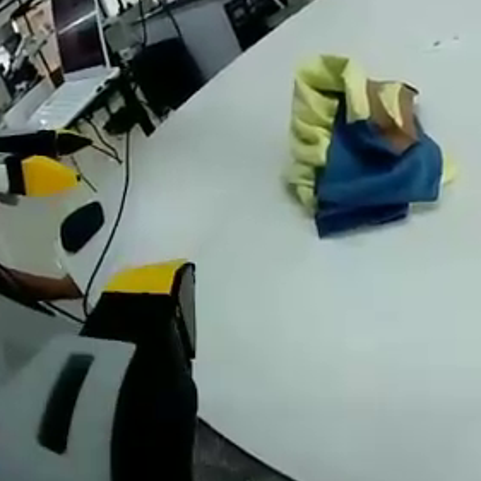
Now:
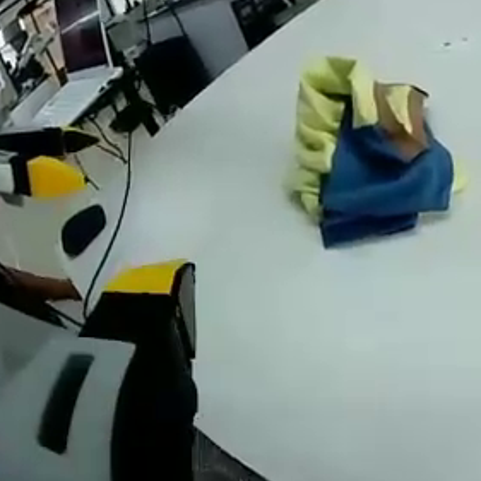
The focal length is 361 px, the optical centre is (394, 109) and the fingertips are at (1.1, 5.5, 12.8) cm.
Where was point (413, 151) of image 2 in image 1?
[404, 144]
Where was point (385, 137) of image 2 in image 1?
[377, 132]
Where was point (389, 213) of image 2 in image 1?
[381, 202]
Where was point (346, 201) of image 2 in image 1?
[341, 192]
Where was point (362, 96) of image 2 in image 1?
[355, 93]
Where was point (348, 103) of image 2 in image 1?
[341, 100]
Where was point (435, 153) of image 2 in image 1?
[425, 146]
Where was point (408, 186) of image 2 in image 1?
[398, 177]
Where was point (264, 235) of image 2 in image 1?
[260, 229]
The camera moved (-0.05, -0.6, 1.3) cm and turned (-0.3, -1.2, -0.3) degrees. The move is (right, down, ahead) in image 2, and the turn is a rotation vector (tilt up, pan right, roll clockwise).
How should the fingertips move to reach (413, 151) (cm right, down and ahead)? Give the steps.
In image 1: (404, 144)
Lens distortion: small
With the camera's turn undone = (404, 144) rotated by (0.3, 1.2, 0.3) degrees = (411, 142)
Disparity in y = 142 − 151 = -9 px, too small to triangulate
Depth by eye ≈ 32.1 cm
Right of the camera = (x − centre x) × depth / focal length = (413 − 394) × 32.1 / 361 = 1.7 cm
Down from the camera = (y − centre y) × depth / focal length = (151 − 109) × 32.1 / 361 = 3.7 cm
From the fingertips = (right, down, depth) − fingertips = (1.7, 3.7, 32.1) − (1.1, 5.5, 12.8) = (0.6, -1.8, 19.3) cm
Is that point where the fingertips would close? no
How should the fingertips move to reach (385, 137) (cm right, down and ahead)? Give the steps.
In image 1: (377, 132)
Lens distortion: small
With the camera's turn undone = (377, 132) rotated by (0.3, 1.2, 0.3) degrees = (384, 130)
Disparity in y = 130 − 137 = -7 px, too small to triangulate
Depth by eye ≈ 31.8 cm
Right of the camera = (x − centre x) × depth / focal length = (385 − 394) × 31.8 / 361 = -0.8 cm
Down from the camera = (y − centre y) × depth / focal length = (137 − 109) × 31.8 / 361 = 2.5 cm
From the fingertips = (right, down, depth) − fingertips = (-0.8, 2.5, 31.8) − (1.1, 5.5, 12.8) = (-1.9, -3.0, 19.0) cm
Is that point where the fingertips would close? no
